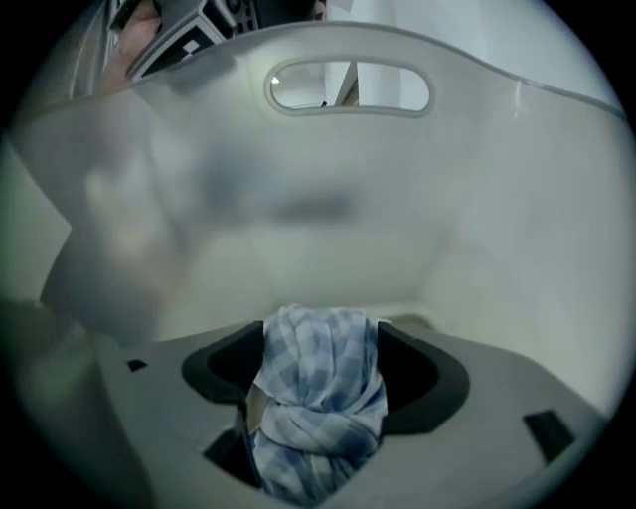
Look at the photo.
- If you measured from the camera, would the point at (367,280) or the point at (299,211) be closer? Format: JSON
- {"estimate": "point at (299,211)"}
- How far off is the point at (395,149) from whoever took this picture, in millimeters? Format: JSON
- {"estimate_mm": 213}
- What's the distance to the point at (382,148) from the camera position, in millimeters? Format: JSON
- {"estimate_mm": 215}
